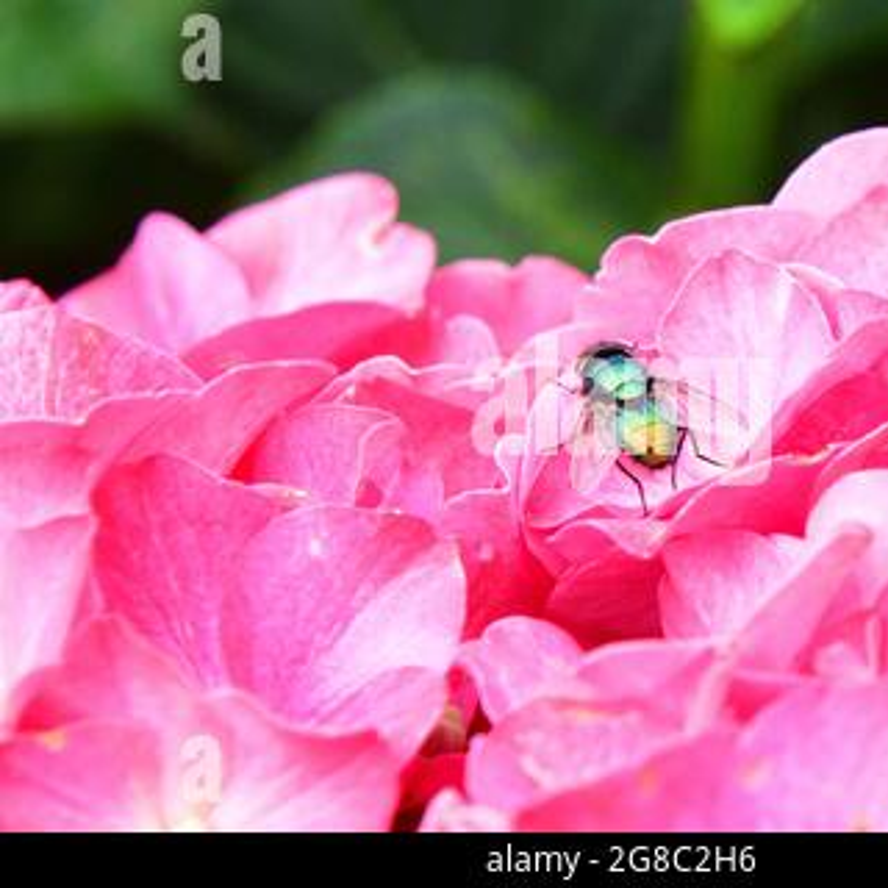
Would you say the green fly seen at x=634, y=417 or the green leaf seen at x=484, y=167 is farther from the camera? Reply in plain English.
The green leaf lies farther out.
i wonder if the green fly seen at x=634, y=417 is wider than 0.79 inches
no
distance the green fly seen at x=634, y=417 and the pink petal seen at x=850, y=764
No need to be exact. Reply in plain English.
That's roughly 2 inches.
